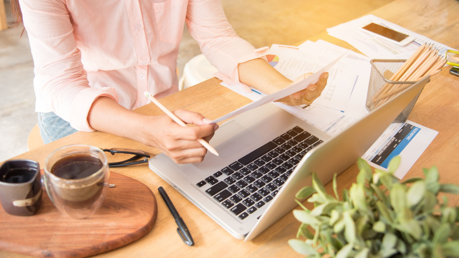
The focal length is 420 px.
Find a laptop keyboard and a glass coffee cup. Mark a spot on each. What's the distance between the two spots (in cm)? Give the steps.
Laptop keyboard: at (259, 173), depth ~ 64.0 cm
Glass coffee cup: at (76, 179), depth ~ 50.6 cm
Difference in the image plane ~ 22.7 cm
Depth difference = 64.0 - 50.6 = 13.4 cm
Distance = sqrt(difference in the image plane**2 + depth difference**2) = sqrt(22.7**2 + 13.4**2) = 26.4 cm
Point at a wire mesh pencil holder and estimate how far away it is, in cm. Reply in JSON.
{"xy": [387, 86], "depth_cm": 77.4}
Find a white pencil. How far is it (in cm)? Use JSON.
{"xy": [178, 120], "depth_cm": 63.6}
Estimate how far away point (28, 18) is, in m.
0.727
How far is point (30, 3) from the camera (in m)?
0.719
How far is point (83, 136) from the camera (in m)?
0.719
